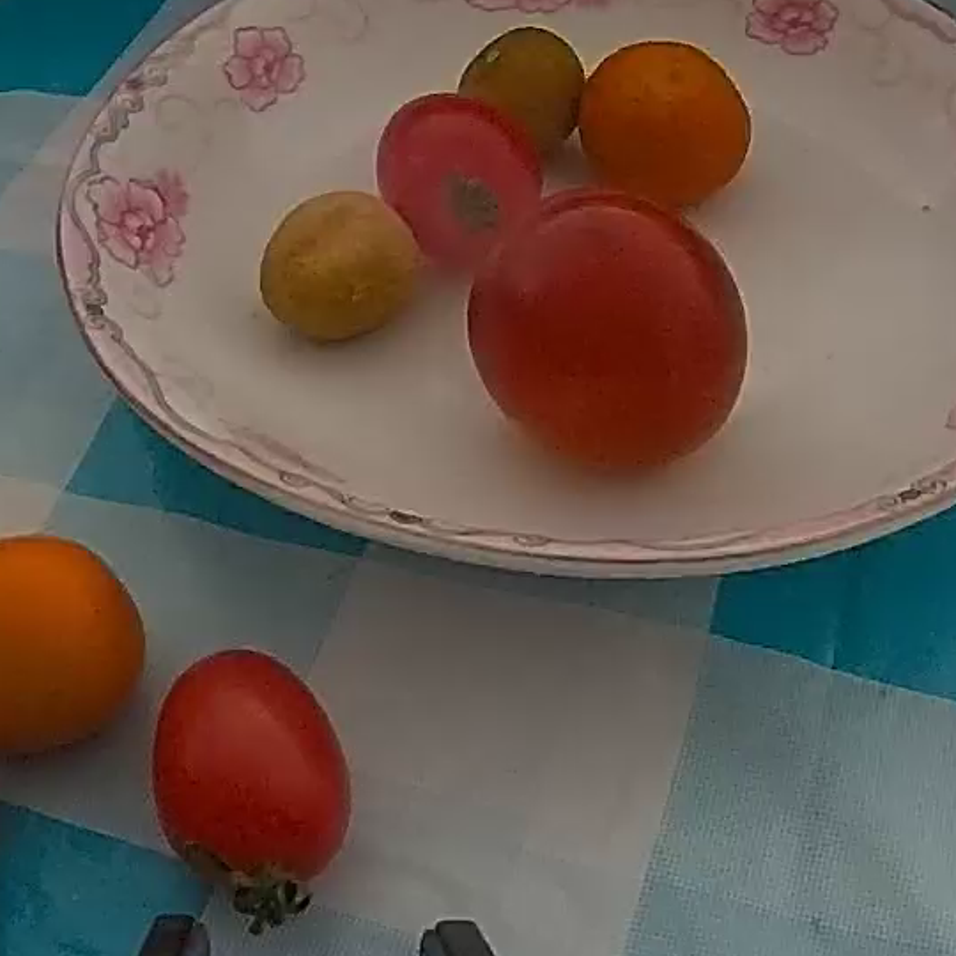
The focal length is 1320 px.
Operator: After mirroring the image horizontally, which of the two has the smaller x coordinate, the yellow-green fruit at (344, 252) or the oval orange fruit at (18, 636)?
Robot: The yellow-green fruit.
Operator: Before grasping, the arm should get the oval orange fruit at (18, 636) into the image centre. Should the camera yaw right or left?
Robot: Left.
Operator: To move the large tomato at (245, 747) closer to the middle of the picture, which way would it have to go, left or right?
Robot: Right.
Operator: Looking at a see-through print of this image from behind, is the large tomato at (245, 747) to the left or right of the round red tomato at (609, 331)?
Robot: Right.
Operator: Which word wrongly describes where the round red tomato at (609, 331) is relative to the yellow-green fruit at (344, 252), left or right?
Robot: Left.
